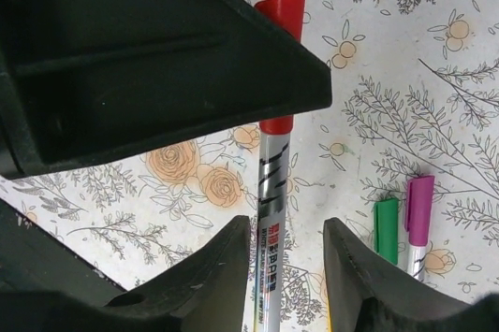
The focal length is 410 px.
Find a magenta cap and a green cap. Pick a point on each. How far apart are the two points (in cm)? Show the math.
Magenta cap: at (420, 185), depth ≈ 22.9 cm
Green cap: at (385, 209), depth ≈ 23.7 cm
Offset in the image plane ≈ 2.3 cm
Depth offset = 23.7 - 22.9 = 0.8 cm
Total distance = sqrt(offset in the image plane^2 + depth offset^2) = sqrt(2.3^2 + 0.8^2) = 2.4 cm
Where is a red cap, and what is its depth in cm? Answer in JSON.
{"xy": [283, 8], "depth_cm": 11.2}
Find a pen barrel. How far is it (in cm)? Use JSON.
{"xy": [274, 143], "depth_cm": 13.0}
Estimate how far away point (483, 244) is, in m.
0.236
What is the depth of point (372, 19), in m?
0.227
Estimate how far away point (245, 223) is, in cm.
13.4
